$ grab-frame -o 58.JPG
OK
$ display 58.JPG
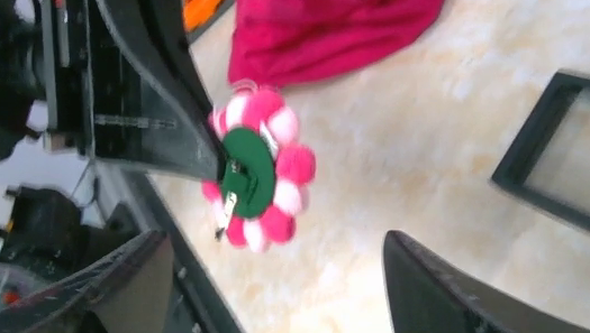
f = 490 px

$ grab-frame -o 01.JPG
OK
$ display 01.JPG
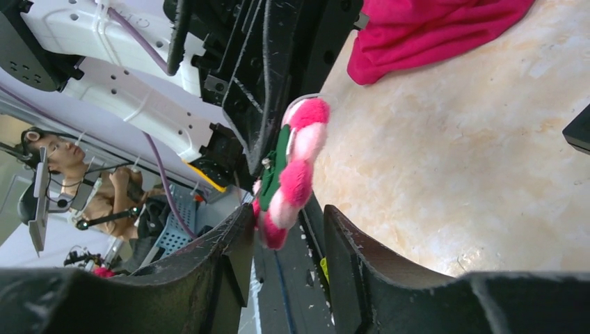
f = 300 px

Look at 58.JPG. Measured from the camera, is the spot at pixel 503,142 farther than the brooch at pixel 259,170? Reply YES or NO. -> YES
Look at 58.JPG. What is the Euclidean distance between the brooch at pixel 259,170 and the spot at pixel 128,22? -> ~10.3 centimetres
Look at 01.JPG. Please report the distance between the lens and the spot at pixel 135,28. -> ~30.5 centimetres
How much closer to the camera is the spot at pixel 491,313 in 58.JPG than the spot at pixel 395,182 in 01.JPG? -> 23.3 centimetres
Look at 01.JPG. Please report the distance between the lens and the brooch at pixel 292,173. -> ~11.4 centimetres
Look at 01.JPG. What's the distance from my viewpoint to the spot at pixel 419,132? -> ~31.9 centimetres
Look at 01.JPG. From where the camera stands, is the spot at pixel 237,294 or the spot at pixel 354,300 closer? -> The spot at pixel 354,300
